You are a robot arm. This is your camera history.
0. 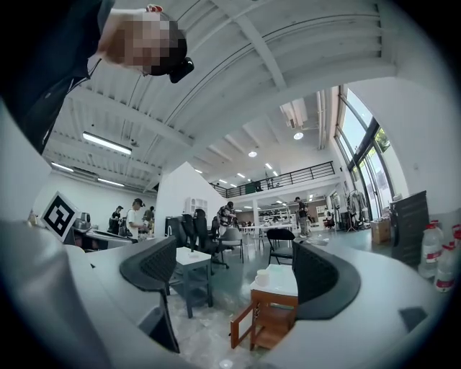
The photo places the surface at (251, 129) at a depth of five hundred fifty-one centimetres.
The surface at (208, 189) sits five hundred three centimetres from the camera.
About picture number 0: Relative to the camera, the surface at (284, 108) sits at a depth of three hundred seventy-three centimetres.
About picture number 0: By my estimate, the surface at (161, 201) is two hundred seventy-two centimetres from the camera.
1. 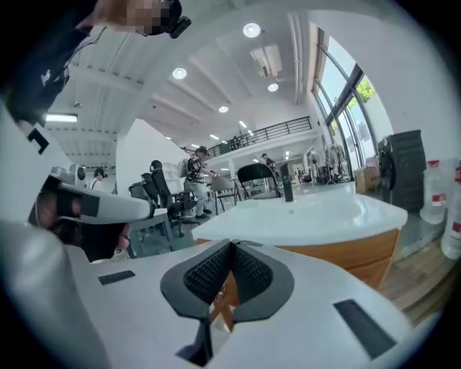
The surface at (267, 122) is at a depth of five hundred sixty-five centimetres.
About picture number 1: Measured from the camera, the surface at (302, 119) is four hundred seventy-six centimetres away.
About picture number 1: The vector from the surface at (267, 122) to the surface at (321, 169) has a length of three hundred eighty-seven centimetres.
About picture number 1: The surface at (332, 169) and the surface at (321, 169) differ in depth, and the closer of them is the surface at (332, 169).
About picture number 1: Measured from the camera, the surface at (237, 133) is six hundred sixty-two centimetres away.
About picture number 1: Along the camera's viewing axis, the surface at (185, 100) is four hundred seventy-four centimetres out.
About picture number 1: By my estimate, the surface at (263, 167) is one hundred eight centimetres from the camera.
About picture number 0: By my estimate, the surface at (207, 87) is one hundred fifteen centimetres from the camera.
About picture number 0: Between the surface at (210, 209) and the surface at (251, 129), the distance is four hundred sixty-eight centimetres.
